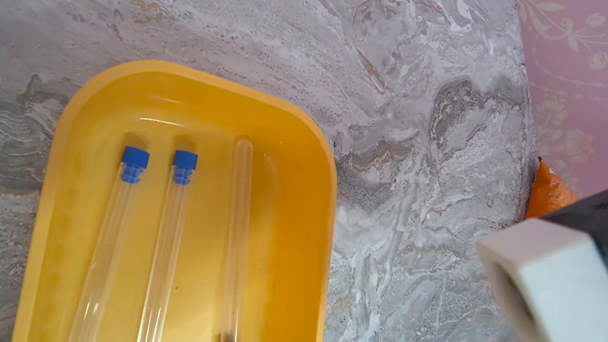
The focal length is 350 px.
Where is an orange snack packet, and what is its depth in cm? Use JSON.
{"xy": [552, 194], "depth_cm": 48.4}
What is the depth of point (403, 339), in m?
0.37
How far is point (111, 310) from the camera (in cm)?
22.2
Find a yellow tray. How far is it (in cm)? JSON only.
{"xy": [166, 107], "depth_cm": 23.4}
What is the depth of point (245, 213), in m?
0.27
